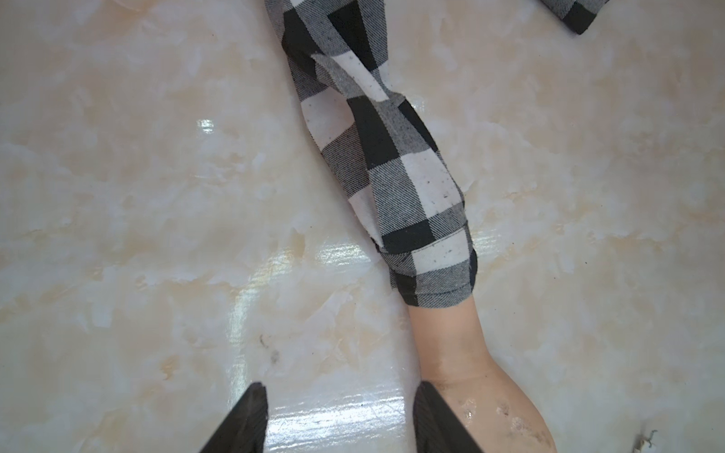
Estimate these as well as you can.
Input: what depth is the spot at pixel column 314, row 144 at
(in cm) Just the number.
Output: 22.8
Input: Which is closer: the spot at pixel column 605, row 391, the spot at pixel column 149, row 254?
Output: spot at pixel column 149, row 254
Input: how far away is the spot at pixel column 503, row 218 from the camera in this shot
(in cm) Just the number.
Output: 25.2
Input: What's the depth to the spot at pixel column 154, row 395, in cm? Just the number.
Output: 19.7
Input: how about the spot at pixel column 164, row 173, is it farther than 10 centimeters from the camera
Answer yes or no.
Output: Yes.
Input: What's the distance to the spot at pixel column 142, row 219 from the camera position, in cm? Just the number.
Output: 20.3
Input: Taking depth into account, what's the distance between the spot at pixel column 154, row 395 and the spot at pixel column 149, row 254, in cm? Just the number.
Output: 8.8
